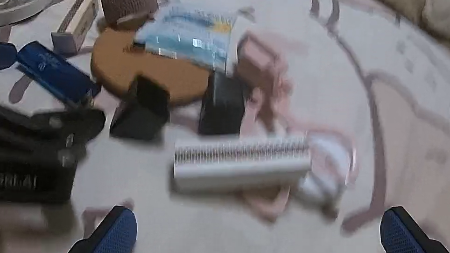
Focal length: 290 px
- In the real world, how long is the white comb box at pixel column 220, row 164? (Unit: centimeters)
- Around 6.4 cm.
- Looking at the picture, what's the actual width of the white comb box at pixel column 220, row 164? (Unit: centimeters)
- Around 2.5 cm.
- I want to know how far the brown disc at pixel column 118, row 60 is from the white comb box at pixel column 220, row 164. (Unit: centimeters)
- Around 10.1 cm.
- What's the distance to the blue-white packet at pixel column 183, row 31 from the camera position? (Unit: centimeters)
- Around 19.8 cm.
